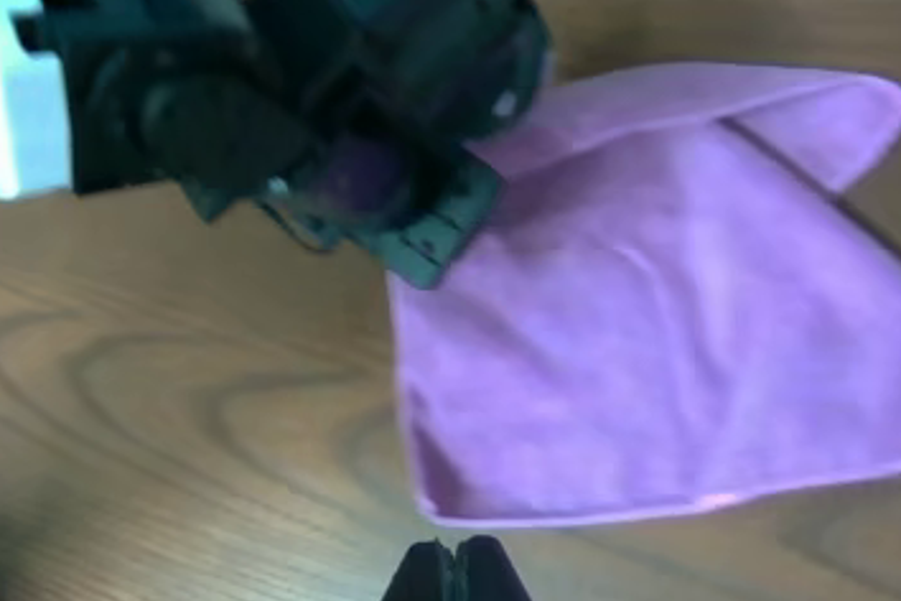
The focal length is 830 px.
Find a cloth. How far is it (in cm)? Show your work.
Location: (680, 352)
Edges: (398, 336), (889, 252)
Span in the image = sqrt((889 - 398)^2 + (336 - 252)^2) = 498 px
Actual span: about 25.8 cm
Distance = focal length * actual span / span in the image = 830 * 25.8 / 498 = 43.0 cm
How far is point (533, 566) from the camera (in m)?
0.410
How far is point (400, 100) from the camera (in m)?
0.287
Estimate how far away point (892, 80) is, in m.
0.431
